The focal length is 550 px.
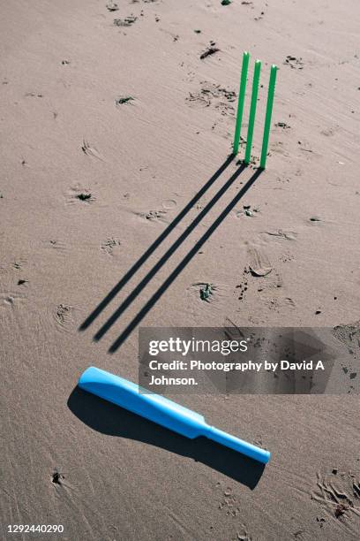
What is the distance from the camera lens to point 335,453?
140 inches

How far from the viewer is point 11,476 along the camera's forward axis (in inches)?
135

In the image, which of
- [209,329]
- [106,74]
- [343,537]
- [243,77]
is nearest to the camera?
[343,537]

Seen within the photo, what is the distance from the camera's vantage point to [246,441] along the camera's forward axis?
3.61 m

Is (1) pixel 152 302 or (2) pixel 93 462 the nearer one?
(2) pixel 93 462

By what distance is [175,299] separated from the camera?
14.6 feet

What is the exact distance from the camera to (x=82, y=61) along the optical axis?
24.2 ft

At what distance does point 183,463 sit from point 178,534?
1.38ft

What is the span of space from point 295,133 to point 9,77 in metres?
3.72

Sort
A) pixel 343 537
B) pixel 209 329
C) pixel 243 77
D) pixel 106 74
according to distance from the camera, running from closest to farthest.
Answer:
pixel 343 537, pixel 209 329, pixel 243 77, pixel 106 74

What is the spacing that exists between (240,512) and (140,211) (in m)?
2.88

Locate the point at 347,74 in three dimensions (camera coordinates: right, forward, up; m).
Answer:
(2.17, 7.17, 2.53)

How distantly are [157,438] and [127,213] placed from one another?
2.33 metres

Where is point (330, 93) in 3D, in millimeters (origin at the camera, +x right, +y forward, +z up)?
(1859, 6836, 2186)

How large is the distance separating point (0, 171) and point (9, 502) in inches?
137

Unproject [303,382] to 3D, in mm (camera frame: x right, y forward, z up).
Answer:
(887, 3957, -798)

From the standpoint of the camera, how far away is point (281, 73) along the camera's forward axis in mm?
7113

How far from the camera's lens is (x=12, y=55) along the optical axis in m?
7.50

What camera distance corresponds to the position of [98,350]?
4.09 meters

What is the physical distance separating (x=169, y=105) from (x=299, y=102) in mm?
1565

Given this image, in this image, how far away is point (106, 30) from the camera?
795 centimetres

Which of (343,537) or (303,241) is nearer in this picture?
(343,537)
